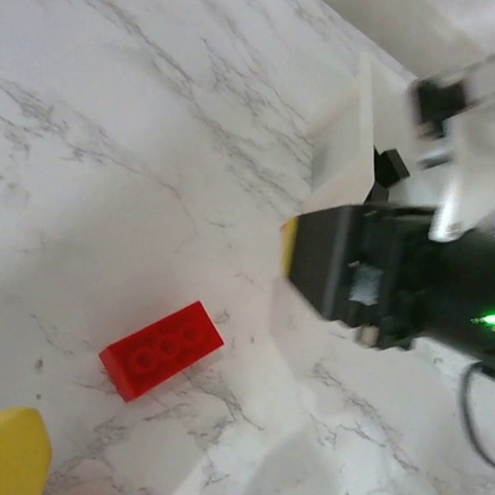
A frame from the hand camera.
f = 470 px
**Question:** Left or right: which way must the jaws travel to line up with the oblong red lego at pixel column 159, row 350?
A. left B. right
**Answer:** A. left

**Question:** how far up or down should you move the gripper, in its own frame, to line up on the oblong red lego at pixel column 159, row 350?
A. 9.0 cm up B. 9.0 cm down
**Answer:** B. 9.0 cm down

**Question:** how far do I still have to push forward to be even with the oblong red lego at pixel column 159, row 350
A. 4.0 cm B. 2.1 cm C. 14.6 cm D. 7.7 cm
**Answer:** C. 14.6 cm

